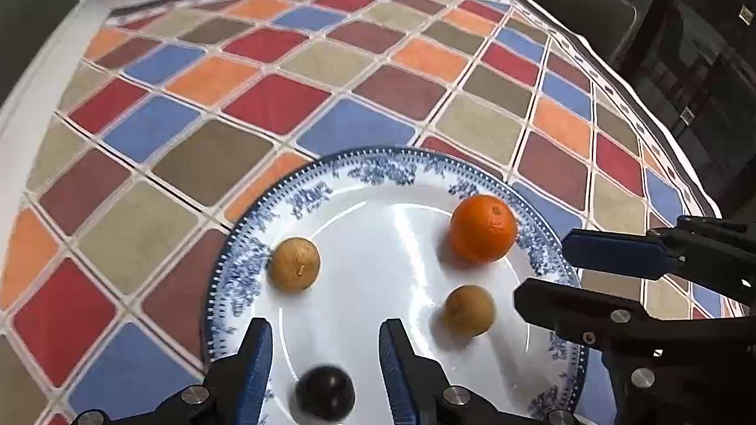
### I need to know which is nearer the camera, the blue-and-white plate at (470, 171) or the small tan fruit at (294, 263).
I'd say the small tan fruit.

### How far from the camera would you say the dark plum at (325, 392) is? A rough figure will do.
That's 15cm.

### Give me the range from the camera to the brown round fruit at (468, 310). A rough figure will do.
The camera is 17cm from the brown round fruit at (468, 310).

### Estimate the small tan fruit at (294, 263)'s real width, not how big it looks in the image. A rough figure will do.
About 3cm, judging by the image.

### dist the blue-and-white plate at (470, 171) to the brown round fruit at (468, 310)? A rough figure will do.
11cm or so.

